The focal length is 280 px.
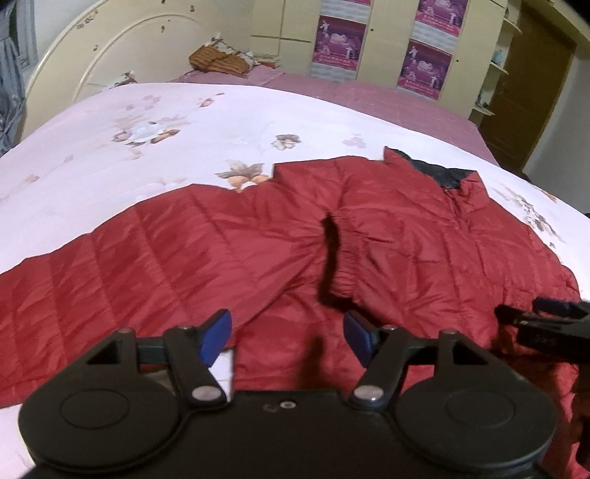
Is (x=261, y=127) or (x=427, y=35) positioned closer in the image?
(x=261, y=127)

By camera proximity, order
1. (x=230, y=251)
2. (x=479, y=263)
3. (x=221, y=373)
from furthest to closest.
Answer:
(x=479, y=263) → (x=230, y=251) → (x=221, y=373)

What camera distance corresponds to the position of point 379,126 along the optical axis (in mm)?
467

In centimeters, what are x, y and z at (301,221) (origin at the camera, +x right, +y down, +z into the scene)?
(1.0, -2.7, 23.9)

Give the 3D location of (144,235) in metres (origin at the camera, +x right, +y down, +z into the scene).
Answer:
(-0.119, -0.013, 0.203)

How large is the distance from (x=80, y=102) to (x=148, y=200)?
53.1 cm

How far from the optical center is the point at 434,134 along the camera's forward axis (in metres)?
1.143

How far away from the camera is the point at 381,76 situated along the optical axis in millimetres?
1803

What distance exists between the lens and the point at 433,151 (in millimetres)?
440

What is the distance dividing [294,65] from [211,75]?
3.210 feet

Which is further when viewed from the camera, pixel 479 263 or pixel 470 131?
pixel 470 131

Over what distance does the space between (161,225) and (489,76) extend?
302.5 centimetres

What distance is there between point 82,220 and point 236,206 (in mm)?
172

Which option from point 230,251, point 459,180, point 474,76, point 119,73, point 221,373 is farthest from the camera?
point 474,76

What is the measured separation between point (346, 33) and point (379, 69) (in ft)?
1.324

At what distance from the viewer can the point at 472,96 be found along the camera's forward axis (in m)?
1.653

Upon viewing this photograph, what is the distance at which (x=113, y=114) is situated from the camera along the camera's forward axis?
0.391m

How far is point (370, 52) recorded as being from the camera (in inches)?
66.14

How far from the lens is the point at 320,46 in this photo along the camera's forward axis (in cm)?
173.9

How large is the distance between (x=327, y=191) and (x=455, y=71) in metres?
2.301

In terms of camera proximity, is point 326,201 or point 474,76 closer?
point 326,201

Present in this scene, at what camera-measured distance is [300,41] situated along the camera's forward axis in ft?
5.705

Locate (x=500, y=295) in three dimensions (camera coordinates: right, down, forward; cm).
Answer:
(22.2, 4.5, 22.4)
